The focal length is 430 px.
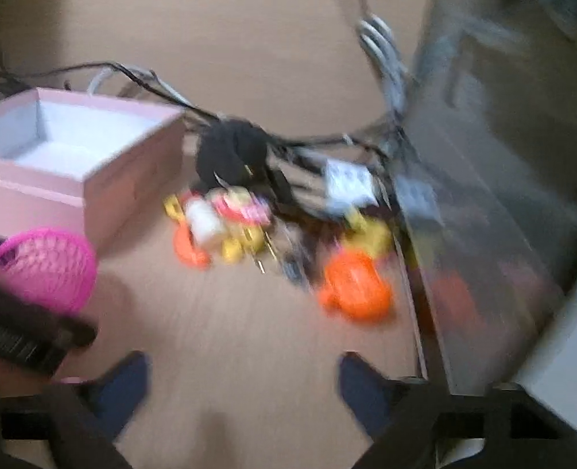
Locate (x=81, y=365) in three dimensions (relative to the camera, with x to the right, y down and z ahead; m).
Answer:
(-0.112, 0.071, 0.207)

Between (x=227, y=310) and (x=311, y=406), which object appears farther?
(x=227, y=310)

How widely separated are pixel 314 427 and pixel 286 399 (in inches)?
0.89

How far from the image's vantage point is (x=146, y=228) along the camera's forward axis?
1.107 feet

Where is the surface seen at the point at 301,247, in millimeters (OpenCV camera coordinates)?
(11, 10, 347)

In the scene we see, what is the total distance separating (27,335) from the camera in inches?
5.84

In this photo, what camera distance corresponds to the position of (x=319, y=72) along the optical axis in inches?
19.27

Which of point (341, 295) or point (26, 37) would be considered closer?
point (341, 295)

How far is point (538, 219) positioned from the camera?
162mm

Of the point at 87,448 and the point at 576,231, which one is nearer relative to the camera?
the point at 87,448

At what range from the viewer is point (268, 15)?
463mm

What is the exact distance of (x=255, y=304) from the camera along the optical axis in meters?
0.288

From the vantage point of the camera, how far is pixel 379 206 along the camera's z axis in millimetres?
366

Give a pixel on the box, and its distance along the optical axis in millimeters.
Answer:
(120,180), 309 millimeters

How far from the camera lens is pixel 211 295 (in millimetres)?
284

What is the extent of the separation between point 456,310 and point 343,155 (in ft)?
1.033

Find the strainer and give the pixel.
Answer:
(45, 266)

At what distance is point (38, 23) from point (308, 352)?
0.557 metres

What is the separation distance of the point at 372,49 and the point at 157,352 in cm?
39.0
